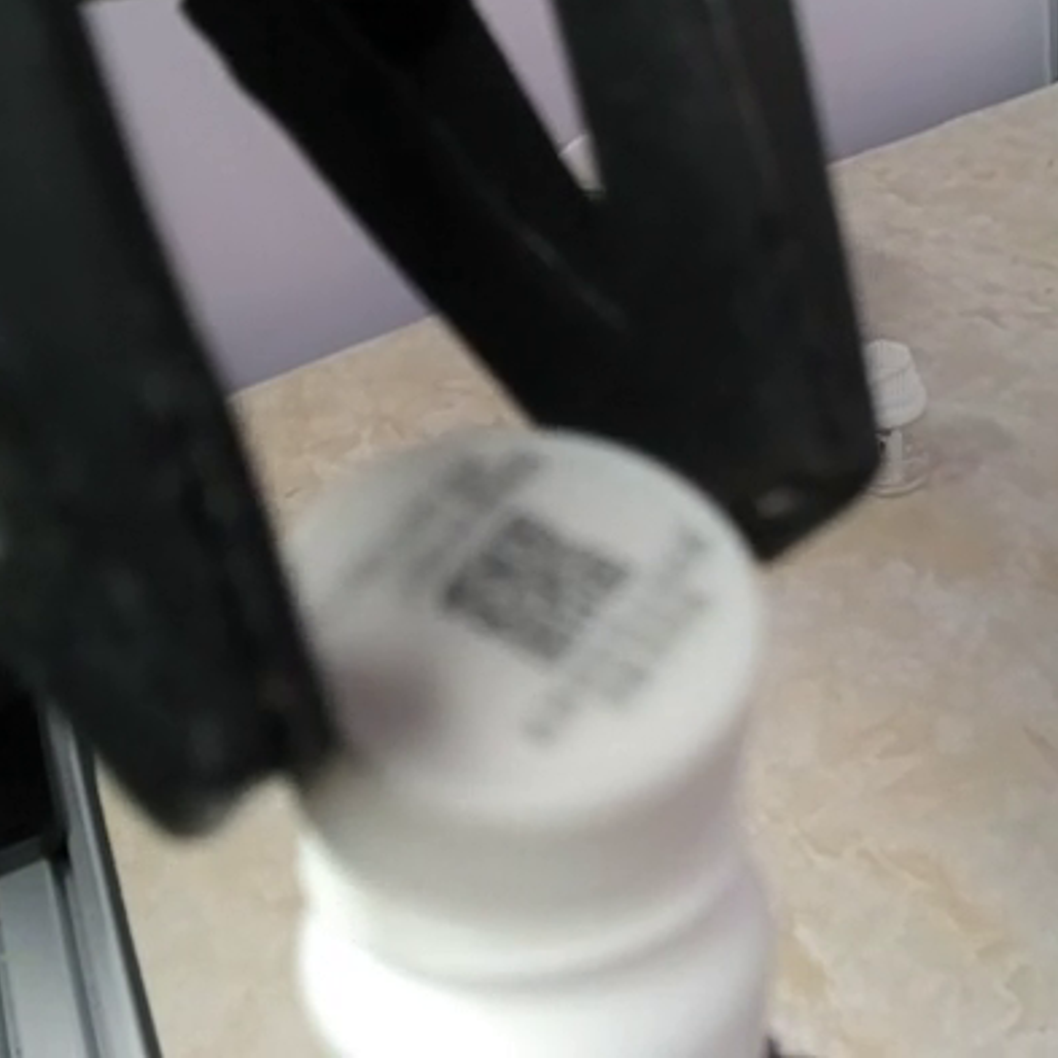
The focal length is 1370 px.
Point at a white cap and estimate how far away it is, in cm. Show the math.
Location: (537, 607)
Edges: (517, 433), (540, 971)
Size in the image = √((540 - 517)² + (971 - 433)²) = 538 px
Real size ≈ 2.8 cm
Distance = focal length × real size / size in the image = 1370 × 2.8 / 538 = 7.1 cm
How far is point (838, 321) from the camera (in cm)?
7.0
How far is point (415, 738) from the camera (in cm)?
6.2
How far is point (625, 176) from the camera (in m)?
0.075
